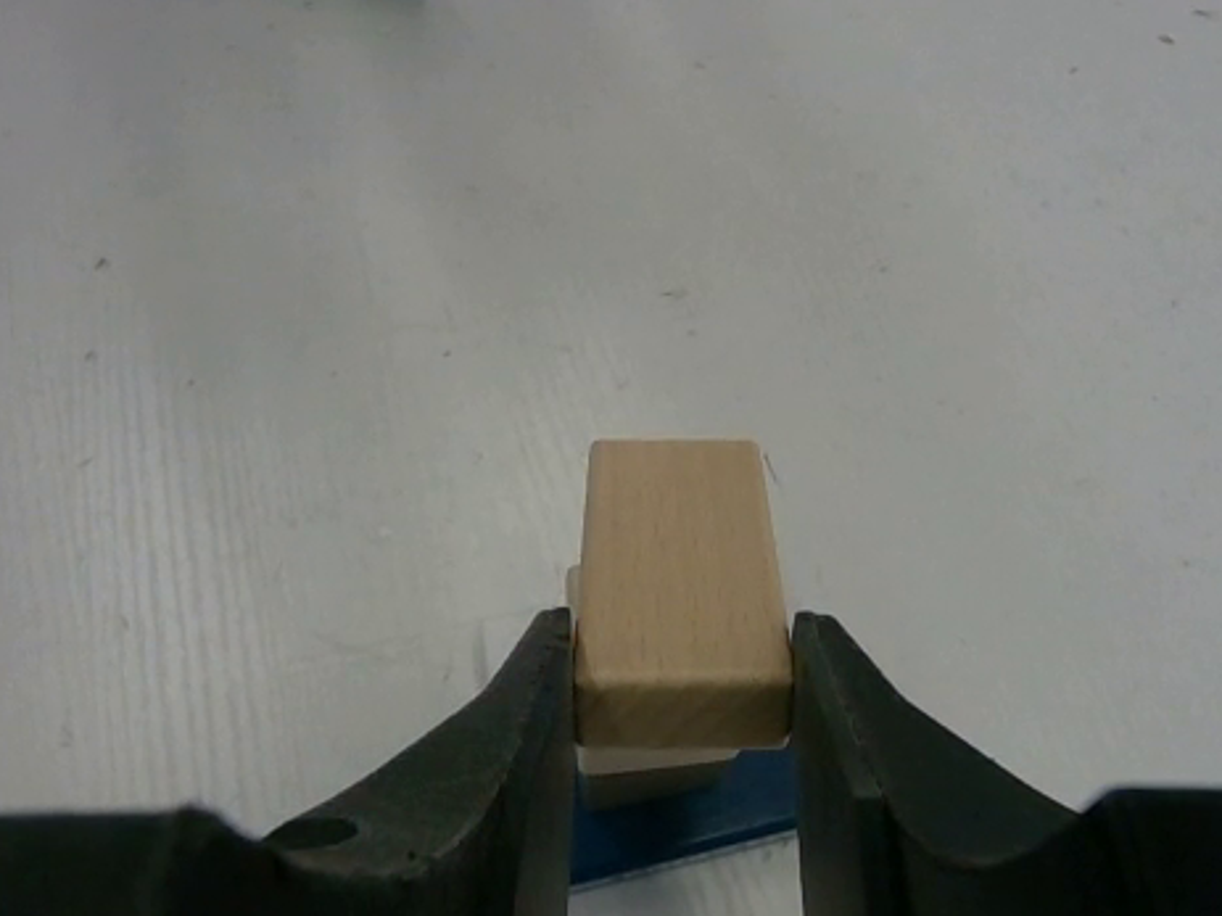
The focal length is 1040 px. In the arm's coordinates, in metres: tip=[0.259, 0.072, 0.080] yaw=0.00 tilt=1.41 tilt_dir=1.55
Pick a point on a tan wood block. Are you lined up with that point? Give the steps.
Tan wood block: pixel (682, 579)
Where the gripper would land, going straight down: (695, 614)
Error right in the picture ≈ -0.002 m
Error up in the picture ≈ 0.006 m
Picture right, in the arm's axes = (cos(yaw), sin(yaw)) = (cos(0.00), sin(0.00)) = (1.000, 0.000)
Picture up, in the arm's axes = (-sin(yaw), cos(yaw)) = (0.000, 1.000)
Move = error right × picture right + error up × picture up = -0.002 × (1.000, 0.000) + 0.006 × (0.000, 1.000) = (-0.002, 0.006) m
Target = tip + move = (0.259, 0.072) + (-0.002, 0.006) = (0.257, 0.078) m
Distance to move = √((-0.002)² + 0.006²) = 0.006 m
Lined up (within 0.02 m)? 0.006 < 0.02, so yes
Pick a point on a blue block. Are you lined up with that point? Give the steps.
Blue block: pixel (700, 830)
Where the gripper would land, going straight down: (695, 614)
Error right in the picture ≈ 0.011 m
Error up in the picture ≈ -0.012 m
Picture right, in the arm's axes = (cos(yaw), sin(yaw)) = (cos(0.00), sin(0.00)) = (1.000, 0.000)
Picture up, in the arm's axes = (-sin(yaw), cos(yaw)) = (0.000, 1.000)
Move = error right × picture right + error up × picture up = 0.011 × (1.000, 0.000) + (-0.012) × (0.000, 1.000) = (0.011, -0.012) m
Target = tip + move = (0.259, 0.072) + (0.011, -0.012) = (0.270, 0.060) m
Distance to move = √(0.011² + (-0.012)²) = 0.016 m
Lined up (within 0.02 m)? 0.016 < 0.02, so yes
